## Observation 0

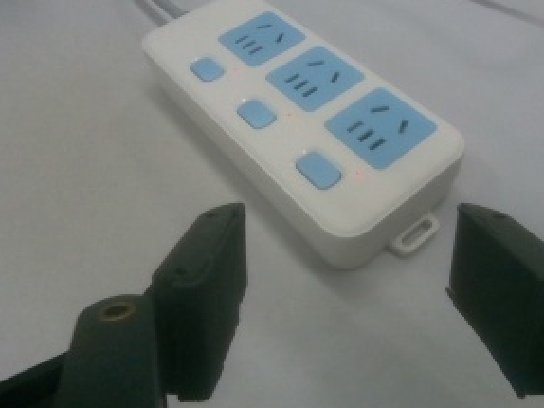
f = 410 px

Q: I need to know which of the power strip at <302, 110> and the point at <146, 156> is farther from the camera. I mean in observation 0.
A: The point at <146, 156>.
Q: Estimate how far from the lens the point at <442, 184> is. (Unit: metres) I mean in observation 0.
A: 0.160 metres.
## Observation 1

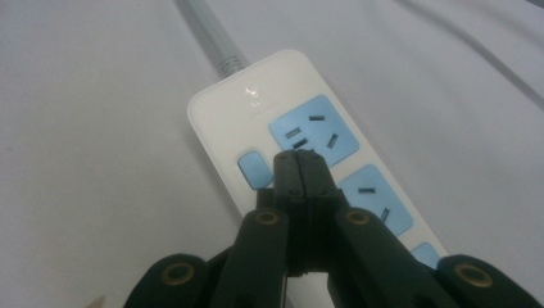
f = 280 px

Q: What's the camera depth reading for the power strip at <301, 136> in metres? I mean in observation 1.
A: 0.137 metres.
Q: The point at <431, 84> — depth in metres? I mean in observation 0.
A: 0.218 metres.
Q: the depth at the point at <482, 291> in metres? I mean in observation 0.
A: 0.082 metres.
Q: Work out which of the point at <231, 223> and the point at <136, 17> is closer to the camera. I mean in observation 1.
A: The point at <231, 223>.
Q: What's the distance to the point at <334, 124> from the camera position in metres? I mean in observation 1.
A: 0.139 metres.
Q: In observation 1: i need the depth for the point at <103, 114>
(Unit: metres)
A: 0.169 metres.
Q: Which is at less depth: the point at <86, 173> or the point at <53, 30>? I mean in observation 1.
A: The point at <86, 173>.
